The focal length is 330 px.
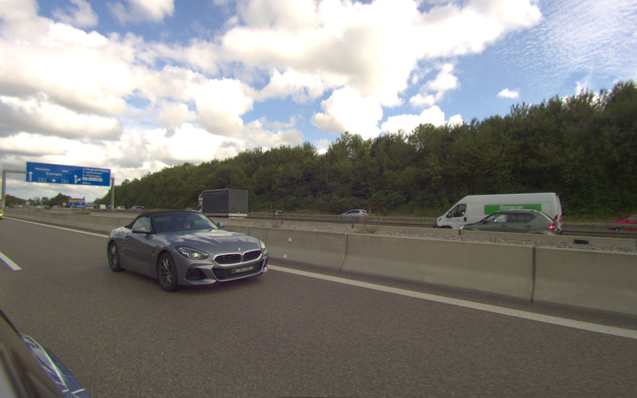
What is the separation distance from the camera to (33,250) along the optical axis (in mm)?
11609

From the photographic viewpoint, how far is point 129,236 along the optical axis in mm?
7401

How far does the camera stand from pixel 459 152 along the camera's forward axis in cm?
4942

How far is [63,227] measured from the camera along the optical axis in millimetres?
23051

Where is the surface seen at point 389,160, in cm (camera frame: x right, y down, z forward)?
(1542, -751, 6745)

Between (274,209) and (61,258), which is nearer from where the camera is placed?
(61,258)

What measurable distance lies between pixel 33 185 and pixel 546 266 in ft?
282

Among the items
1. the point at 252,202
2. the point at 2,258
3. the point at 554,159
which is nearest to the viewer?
the point at 2,258

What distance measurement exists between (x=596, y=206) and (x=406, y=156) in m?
46.6

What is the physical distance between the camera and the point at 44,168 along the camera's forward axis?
223ft

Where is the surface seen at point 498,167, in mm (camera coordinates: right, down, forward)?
(25168, -3988, 45078)

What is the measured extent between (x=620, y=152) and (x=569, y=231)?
3394 cm

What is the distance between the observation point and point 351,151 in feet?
249

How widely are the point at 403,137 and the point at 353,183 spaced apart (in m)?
13.3

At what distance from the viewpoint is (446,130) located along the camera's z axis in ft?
182

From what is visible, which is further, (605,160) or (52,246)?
(605,160)

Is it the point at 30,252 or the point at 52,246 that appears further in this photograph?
the point at 52,246

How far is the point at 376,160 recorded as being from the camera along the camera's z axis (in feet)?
215

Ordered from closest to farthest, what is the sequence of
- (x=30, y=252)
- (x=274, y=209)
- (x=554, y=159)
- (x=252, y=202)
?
(x=30, y=252) → (x=252, y=202) → (x=554, y=159) → (x=274, y=209)

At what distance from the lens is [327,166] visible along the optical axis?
67.7 metres

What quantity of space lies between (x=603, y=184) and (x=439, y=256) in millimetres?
45279

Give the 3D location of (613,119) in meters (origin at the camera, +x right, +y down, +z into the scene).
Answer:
(33.35, -8.44, 36.77)

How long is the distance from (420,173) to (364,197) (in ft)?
34.2
